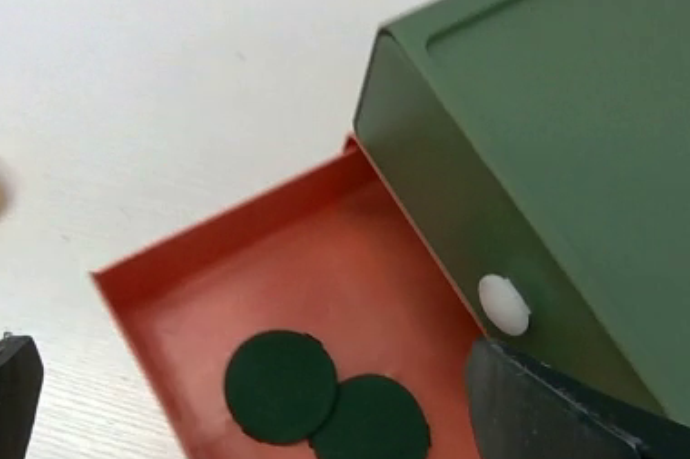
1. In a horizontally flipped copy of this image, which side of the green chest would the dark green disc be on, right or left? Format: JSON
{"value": "right"}
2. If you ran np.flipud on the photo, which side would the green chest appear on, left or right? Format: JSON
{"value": "right"}
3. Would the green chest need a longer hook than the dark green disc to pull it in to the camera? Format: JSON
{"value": "no"}
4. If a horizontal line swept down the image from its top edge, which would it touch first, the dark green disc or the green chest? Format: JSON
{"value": "the green chest"}
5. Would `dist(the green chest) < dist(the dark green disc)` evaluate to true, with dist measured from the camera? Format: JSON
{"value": "yes"}
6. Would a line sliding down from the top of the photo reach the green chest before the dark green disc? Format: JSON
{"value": "yes"}
